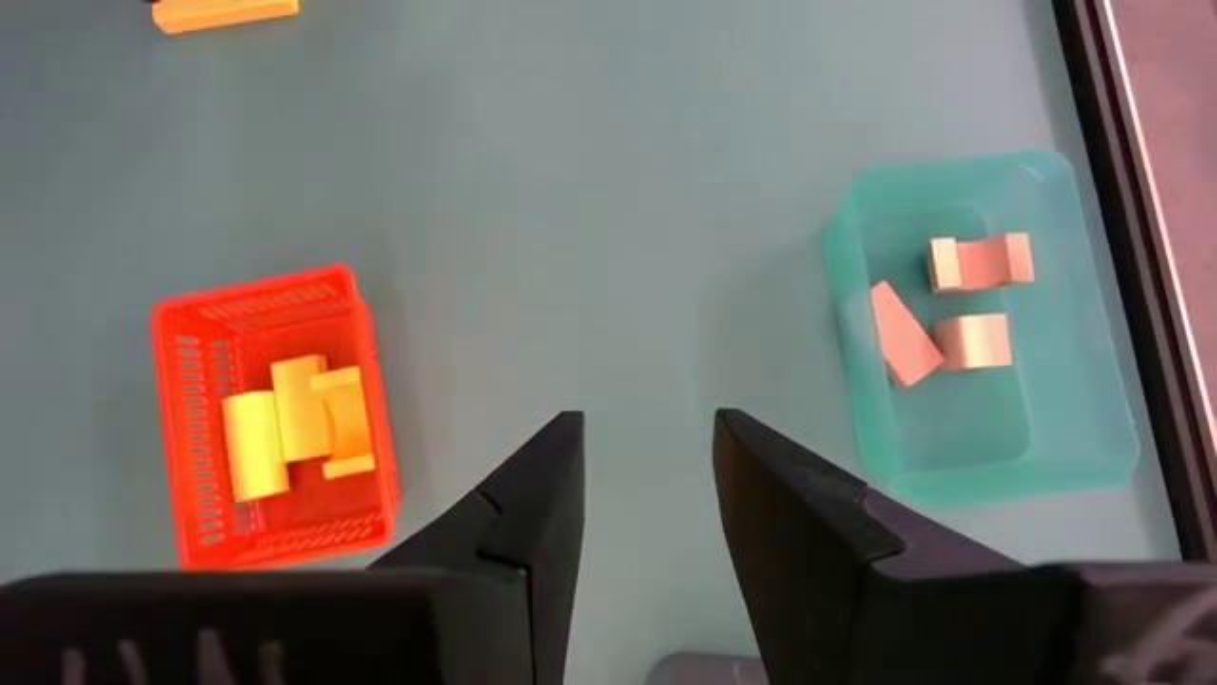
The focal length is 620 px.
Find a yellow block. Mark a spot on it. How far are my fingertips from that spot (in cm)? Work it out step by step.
Where the fingertips would meet: at (665, 447), depth ≈ 10.9 cm
Yellow block: at (301, 410), depth ≈ 36.3 cm
Forward = object depth - fingertip depth = 36.3 - 10.9 = 25.4 cm
Right of the fingertips ≈ -18.9 cm
Down from the fingertips ≈ 2.1 cm
Total distance = √(forward² + right² + down²) = √(25.4² + (-18.9)² + 2.1²) = 31.7 cm
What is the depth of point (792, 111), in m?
0.412
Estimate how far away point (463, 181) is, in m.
0.405
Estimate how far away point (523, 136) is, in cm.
40.9
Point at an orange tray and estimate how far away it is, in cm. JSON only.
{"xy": [231, 330], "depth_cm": 37.5}
